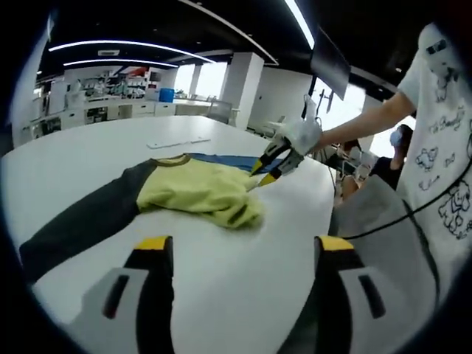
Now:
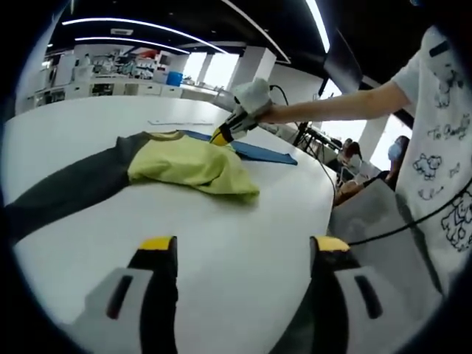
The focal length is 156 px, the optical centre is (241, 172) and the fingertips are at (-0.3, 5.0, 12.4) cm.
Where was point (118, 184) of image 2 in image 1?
[128, 216]
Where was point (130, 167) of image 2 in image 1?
[139, 197]
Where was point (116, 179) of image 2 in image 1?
[125, 210]
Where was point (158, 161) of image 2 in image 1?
[163, 190]
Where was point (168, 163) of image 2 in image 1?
[172, 191]
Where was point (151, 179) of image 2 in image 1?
[159, 207]
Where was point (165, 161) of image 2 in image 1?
[169, 190]
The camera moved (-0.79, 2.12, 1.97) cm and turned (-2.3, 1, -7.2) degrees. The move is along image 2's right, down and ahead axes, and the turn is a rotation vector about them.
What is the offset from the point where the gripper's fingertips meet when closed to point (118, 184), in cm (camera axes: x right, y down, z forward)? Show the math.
Same point in image 1: (128, 216)
Lens distortion: too large to triangulate
Estimated depth ≈ 19.0 cm
Right of the camera ≈ -19.8 cm
Down from the camera ≈ 2.0 cm
From the fingertips = (right, down, depth) - fingertips = (-19.8, 2.0, 19.0) - (-0.3, 5.0, 12.4) = (-19.5, -3.0, 6.6) cm
Would the fingertips close on that exact spot? no
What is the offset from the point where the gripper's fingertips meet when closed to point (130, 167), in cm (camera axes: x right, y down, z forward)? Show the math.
Same point in image 1: (139, 197)
Lens distortion: too large to triangulate
Estimated depth ≈ 22.7 cm
Right of the camera ≈ -19.9 cm
Down from the camera ≈ -0.8 cm
From the fingertips = (right, down, depth) - fingertips = (-19.9, -0.8, 22.7) - (-0.3, 5.0, 12.4) = (-19.6, -5.8, 10.3) cm
Would the fingertips close on that exact spot? no
